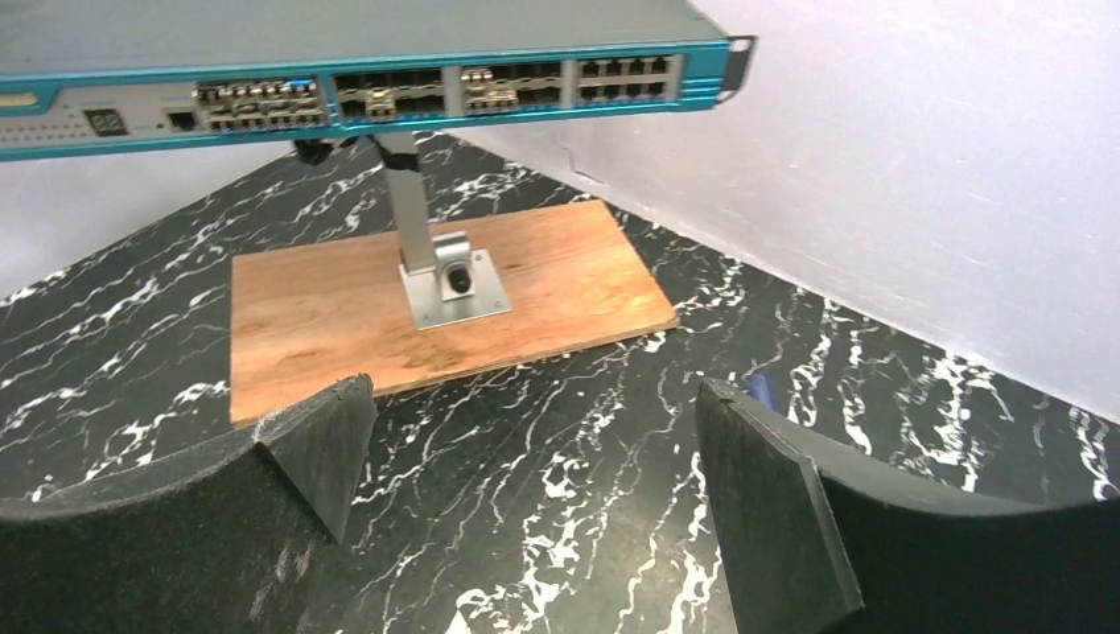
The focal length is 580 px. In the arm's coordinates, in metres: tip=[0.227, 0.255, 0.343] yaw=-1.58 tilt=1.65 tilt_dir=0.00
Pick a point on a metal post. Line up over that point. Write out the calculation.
Metal post: at (424, 245)
Spot straight below the gripper: below the picture
Error right in the picture ≈ -0.104 m
Error up in the picture ≈ 0.339 m
Picture right, in the arm's axes = (cos(yaw), sin(yaw)) = (cos(-1.58), sin(-1.58)) = (-0.009, -1.000)
Picture up, in the arm's axes = (-sin(yaw), cos(yaw)) = (1.000, -0.009)
Move = error right × picture right + error up × picture up = -0.104 × (-0.009, -1.000) + 0.339 × (1.000, -0.009) = (0.340, 0.101) m
New position = tip + move = (0.227, 0.255) + (0.340, 0.101) = (0.567, 0.356) m
Distance to move = √(0.340² + 0.101²) = 0.355 m
Lined up already (within 0.02 m)? 0.355 ≥ 0.02, so no
